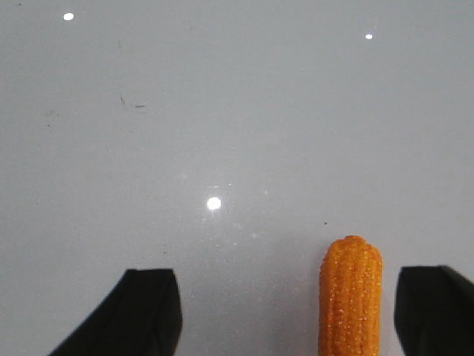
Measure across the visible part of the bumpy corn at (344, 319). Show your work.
Actual span ≈ 4.1 cm
Endpoints: (320, 319), (379, 320)
Apparent span = sqrt((379 - 320)^2 + (320 - 319)^2) = 59 px
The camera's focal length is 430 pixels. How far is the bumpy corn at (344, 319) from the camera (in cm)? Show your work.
Distance from the camera = focal length * actual span / apparent span = 430 * 4.1 / 59 = 29.9 cm
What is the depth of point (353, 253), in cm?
32.2
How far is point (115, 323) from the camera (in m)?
0.084
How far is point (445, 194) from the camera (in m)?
0.401
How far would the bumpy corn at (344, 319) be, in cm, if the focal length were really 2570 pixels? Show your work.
Distance from the camera = focal length * actual span / apparent span = 2570 * 4.1 / 59 = 178.6 cm
